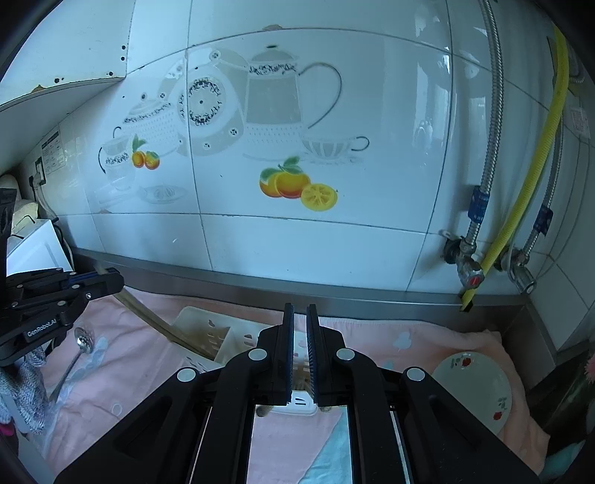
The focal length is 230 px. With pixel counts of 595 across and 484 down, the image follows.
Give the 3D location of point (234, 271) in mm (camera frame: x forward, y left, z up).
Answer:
(374, 105, -30)

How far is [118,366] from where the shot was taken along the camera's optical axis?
0.30 metres

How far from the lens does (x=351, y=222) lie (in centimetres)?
29.4

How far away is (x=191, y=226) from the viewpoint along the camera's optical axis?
1.103 feet

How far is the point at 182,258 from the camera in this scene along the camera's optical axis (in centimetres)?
38.0

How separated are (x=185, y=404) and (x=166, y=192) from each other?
0.34 metres

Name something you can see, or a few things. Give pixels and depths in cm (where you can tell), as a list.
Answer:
- small floral plate (474, 387)
- holder (208, 331): 28.4 cm
- towel (409, 343): 34.8 cm
- metal slotted spoon (80, 346)

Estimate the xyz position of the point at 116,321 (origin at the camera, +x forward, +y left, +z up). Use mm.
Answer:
(385, 410, -155)

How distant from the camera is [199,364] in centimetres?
24.0

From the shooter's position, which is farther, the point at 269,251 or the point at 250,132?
the point at 269,251

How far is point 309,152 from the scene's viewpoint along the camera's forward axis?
25.1cm

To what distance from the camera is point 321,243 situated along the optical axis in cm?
31.9

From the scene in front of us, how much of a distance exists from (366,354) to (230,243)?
302mm

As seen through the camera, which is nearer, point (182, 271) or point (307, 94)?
point (307, 94)

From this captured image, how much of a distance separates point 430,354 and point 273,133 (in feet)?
1.41

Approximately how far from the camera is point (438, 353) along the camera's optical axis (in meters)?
0.33

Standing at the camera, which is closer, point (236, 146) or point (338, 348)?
point (338, 348)

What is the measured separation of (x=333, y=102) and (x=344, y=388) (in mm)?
260
